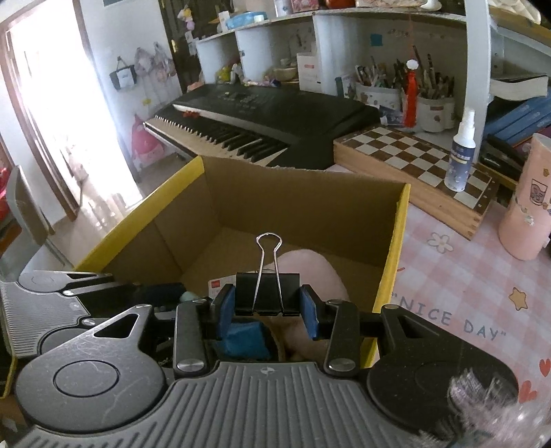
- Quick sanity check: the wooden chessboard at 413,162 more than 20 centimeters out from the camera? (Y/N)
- Y
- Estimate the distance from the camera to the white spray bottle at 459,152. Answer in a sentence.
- That's 24.7 centimeters.
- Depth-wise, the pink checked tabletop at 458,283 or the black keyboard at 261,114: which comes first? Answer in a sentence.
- It looks like the pink checked tabletop is nearer.
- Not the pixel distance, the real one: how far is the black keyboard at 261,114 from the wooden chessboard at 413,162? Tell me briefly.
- Straight line: 39.8 centimeters.
